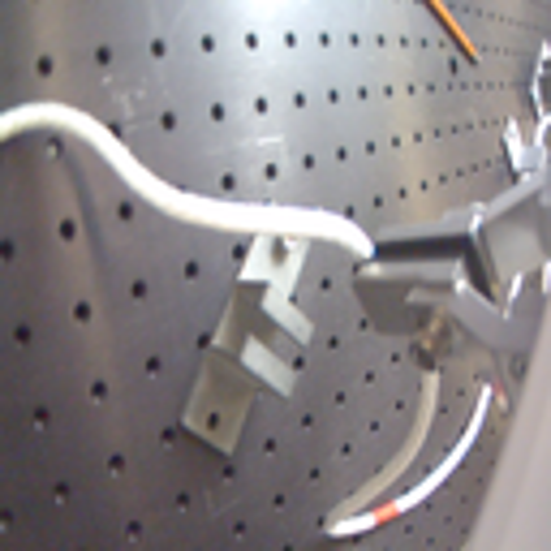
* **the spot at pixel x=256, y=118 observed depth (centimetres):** 21
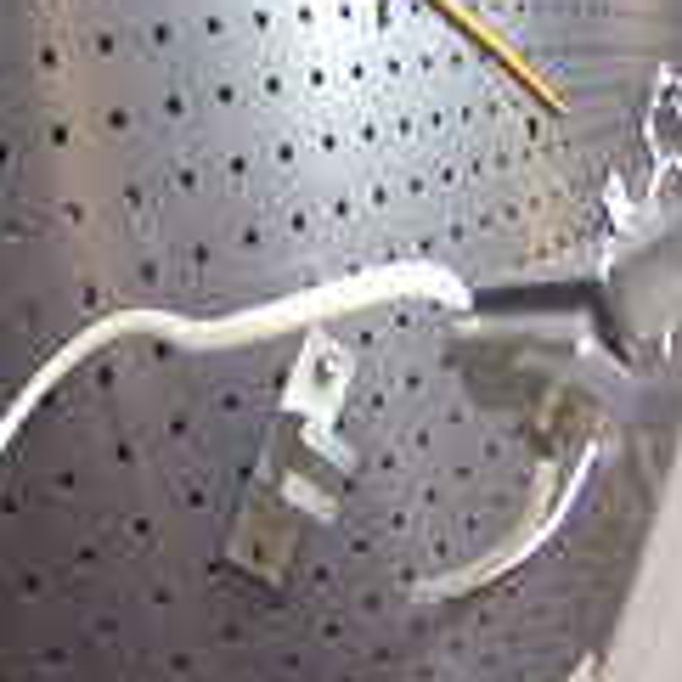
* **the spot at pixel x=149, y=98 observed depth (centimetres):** 23
